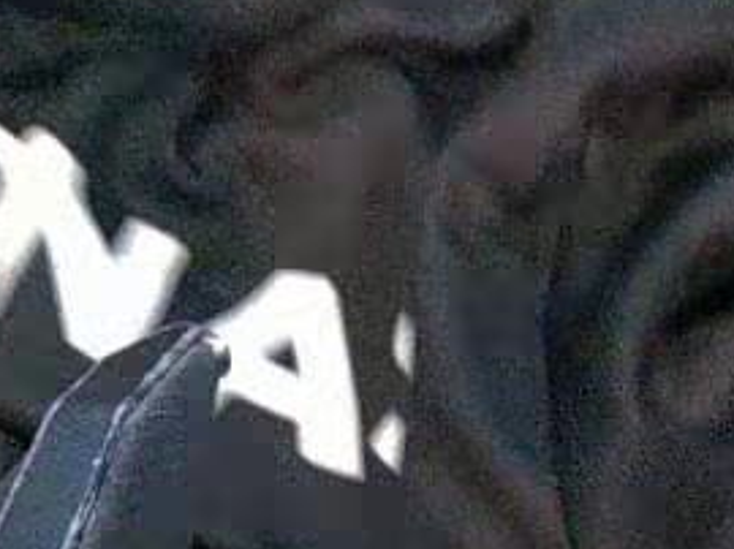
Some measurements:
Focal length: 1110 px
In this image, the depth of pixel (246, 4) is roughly 0.209 m.
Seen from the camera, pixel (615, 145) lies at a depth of 0.205 m.
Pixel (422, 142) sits 0.203 m from the camera.
